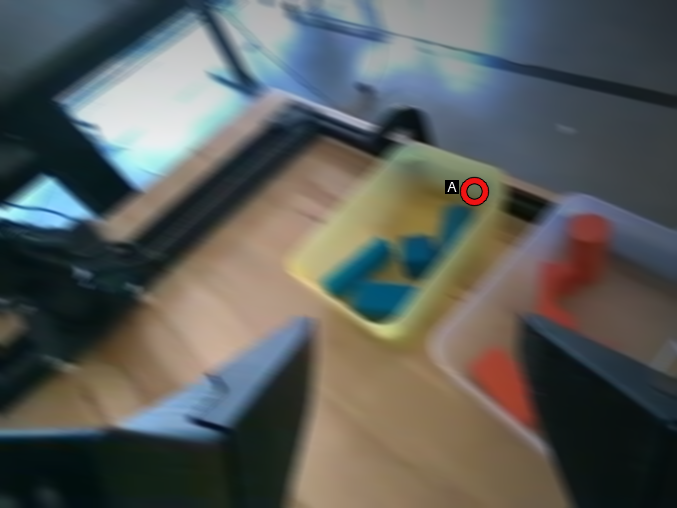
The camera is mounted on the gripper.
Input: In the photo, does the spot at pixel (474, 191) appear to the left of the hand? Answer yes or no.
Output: no
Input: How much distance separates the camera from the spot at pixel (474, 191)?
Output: ~45.0 centimeters
